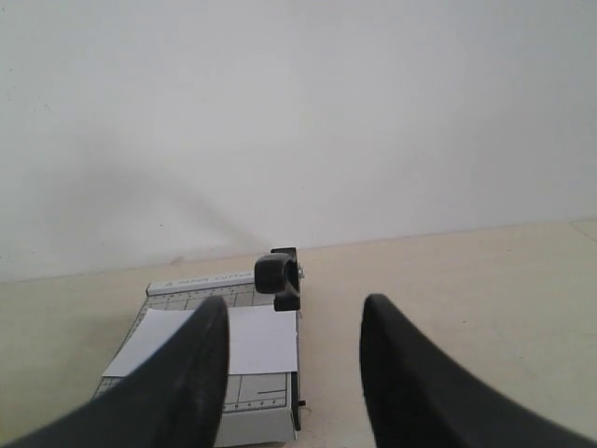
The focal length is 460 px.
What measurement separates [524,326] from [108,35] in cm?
59.3

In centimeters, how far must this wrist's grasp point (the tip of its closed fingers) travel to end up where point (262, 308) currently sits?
39.8

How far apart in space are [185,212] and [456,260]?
39.5 cm

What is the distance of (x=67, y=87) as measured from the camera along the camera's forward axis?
614 mm

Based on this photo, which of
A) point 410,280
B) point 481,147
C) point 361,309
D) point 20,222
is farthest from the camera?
point 20,222

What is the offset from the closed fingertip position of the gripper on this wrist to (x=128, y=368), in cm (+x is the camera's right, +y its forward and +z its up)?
(-15.9, 31.9, -12.4)

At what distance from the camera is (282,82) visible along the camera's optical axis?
24.01 inches

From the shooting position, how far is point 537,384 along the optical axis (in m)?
0.41

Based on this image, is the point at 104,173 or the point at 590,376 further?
the point at 104,173

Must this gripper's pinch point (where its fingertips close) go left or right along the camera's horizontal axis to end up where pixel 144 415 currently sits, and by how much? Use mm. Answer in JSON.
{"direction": "left", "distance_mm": 21}

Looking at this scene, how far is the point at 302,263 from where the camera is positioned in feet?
2.22

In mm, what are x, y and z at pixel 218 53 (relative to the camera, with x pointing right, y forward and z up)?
(-100, 595, 193)

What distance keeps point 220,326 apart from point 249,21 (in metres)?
0.54

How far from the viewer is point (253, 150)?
649 mm

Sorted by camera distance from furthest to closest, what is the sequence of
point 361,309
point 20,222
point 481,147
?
point 20,222
point 481,147
point 361,309

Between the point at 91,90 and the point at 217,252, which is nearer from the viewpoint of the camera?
the point at 91,90

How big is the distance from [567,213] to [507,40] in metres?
0.28

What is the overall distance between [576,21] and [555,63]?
2.05 inches

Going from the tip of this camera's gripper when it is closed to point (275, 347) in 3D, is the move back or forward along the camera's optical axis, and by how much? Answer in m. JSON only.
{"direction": "forward", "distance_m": 0.319}

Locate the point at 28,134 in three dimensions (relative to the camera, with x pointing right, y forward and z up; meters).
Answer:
(-0.370, 0.641, 0.095)

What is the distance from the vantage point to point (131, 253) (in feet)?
2.35

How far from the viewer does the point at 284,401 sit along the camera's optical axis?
1.225 ft

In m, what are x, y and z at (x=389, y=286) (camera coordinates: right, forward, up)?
(0.118, 0.588, -0.105)

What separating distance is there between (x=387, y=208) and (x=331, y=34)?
0.855 feet

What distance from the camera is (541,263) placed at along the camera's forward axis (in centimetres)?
59.3

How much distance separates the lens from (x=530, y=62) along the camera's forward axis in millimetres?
599
